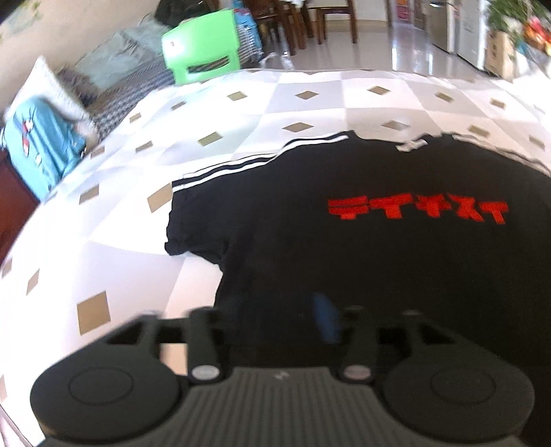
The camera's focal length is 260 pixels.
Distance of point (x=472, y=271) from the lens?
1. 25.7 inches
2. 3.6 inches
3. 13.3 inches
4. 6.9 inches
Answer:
4.
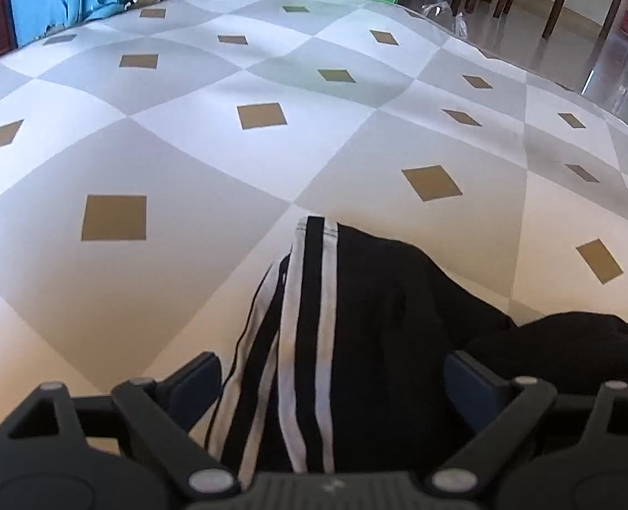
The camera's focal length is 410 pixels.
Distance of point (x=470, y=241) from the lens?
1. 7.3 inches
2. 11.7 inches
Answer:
2.
